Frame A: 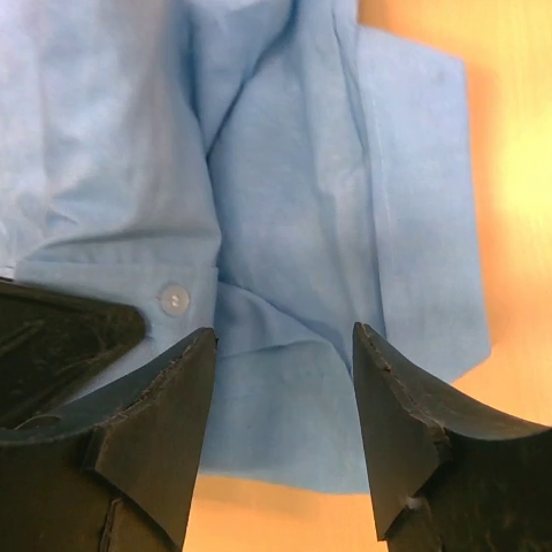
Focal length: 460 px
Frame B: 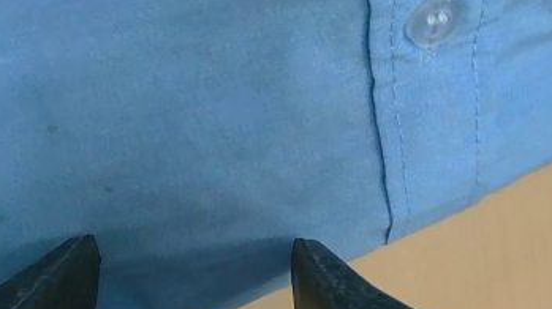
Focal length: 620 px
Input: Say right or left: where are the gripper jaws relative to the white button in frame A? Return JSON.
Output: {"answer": "right"}
